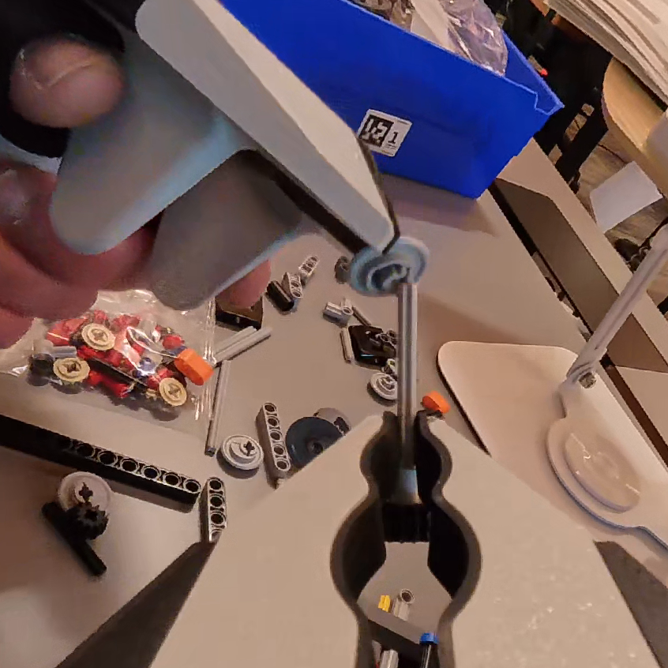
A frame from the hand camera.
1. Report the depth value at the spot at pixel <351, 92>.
495 mm
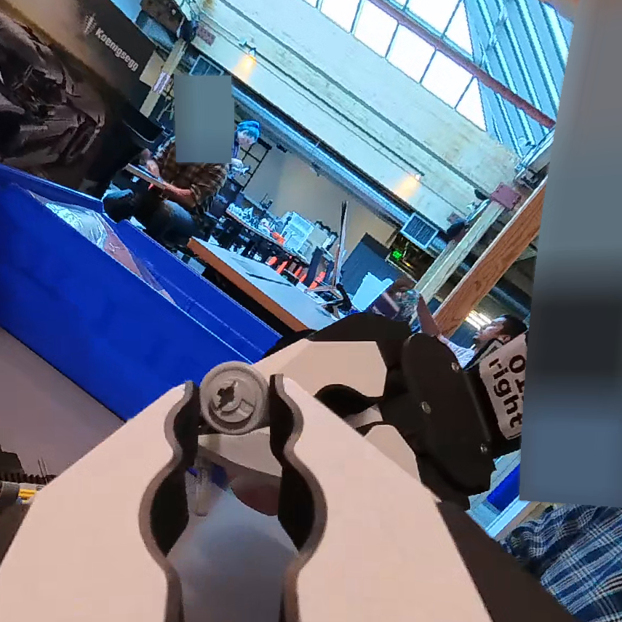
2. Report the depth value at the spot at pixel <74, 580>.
70 mm
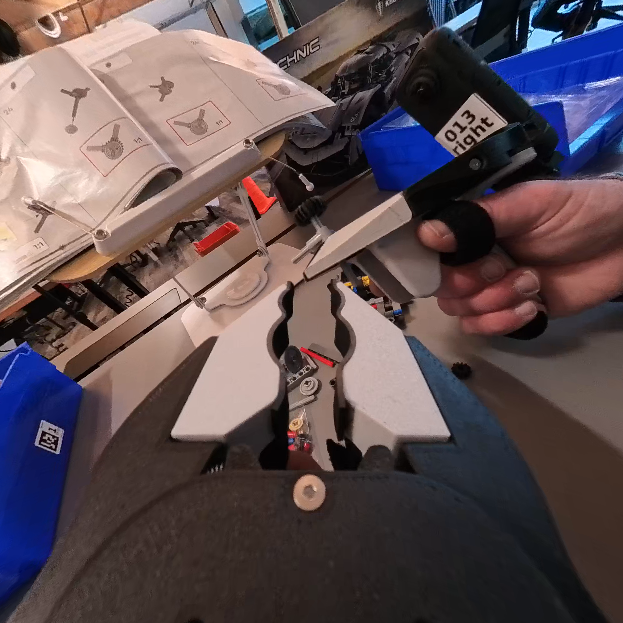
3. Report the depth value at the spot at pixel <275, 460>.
201 mm
